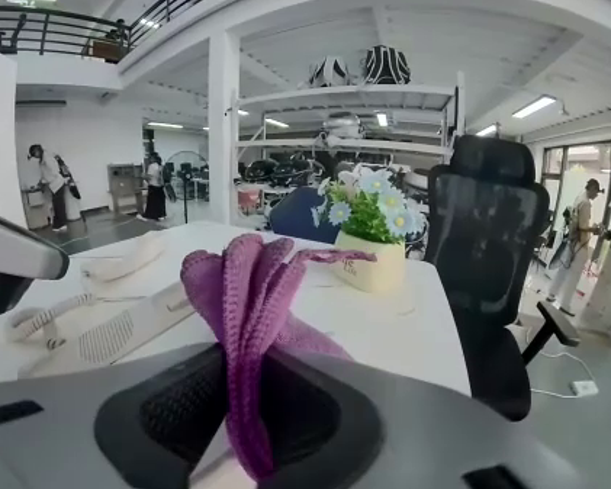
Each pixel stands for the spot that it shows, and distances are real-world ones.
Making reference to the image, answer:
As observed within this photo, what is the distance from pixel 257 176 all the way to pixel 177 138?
3.809 meters

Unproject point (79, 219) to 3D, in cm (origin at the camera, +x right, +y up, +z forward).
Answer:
(-430.7, 45.2, 278.5)

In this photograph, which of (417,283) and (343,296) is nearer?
(343,296)

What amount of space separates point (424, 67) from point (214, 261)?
3.806m

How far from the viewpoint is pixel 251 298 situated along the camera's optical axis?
0.096m

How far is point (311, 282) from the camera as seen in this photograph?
36.4 cm

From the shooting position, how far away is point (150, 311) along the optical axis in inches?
6.11

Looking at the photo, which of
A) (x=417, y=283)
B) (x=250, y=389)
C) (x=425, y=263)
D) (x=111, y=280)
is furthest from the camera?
(x=425, y=263)

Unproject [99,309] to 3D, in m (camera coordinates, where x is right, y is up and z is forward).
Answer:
(-0.266, -0.094, 0.203)

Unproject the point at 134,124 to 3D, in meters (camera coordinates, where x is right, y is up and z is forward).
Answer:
(-3.538, 2.650, 3.363)

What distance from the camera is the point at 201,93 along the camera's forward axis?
3.638 meters

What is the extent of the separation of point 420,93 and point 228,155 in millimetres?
1769

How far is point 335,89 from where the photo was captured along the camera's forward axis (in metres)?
1.529

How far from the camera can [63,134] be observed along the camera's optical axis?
2.109 metres

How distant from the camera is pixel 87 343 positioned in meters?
0.114

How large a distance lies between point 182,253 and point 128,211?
4977 millimetres

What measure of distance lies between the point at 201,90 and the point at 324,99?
3333 mm

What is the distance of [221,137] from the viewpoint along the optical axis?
191.3 cm

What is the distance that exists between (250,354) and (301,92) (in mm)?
2027

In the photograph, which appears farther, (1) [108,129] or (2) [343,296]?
(1) [108,129]

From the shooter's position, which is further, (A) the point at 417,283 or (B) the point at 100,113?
(B) the point at 100,113

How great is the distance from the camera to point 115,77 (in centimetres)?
213.2

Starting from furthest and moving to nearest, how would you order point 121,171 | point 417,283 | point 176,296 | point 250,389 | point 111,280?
point 121,171, point 417,283, point 111,280, point 176,296, point 250,389
